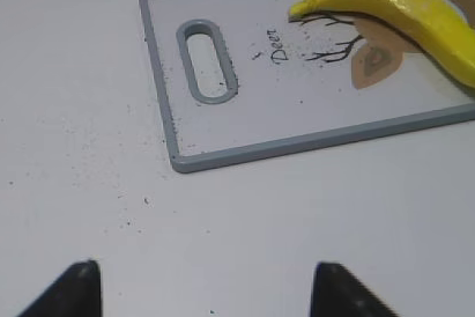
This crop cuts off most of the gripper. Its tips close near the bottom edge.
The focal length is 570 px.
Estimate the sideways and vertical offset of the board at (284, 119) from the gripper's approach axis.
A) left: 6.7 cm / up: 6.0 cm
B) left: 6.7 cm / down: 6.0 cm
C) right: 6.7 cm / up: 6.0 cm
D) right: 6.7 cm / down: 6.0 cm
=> D)
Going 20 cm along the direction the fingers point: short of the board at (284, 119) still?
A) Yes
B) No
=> A)
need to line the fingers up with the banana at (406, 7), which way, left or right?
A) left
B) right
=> B)
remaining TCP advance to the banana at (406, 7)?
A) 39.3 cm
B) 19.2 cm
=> A)
